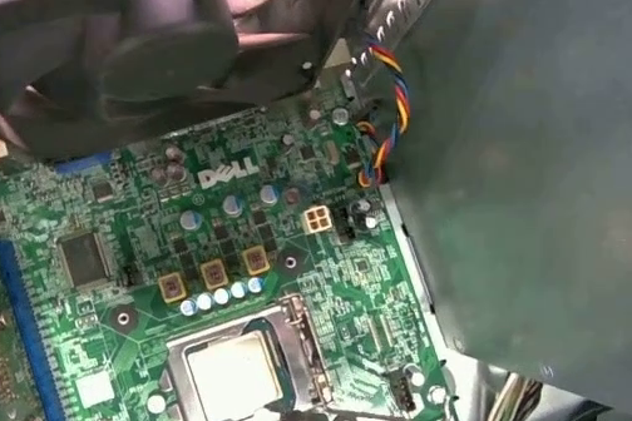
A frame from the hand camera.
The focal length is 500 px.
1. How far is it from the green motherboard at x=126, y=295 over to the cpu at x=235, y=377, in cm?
Around 5.8 cm.
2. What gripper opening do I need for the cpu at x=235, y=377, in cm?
Around 3.3 cm.
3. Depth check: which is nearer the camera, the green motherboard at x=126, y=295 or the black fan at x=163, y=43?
The black fan.
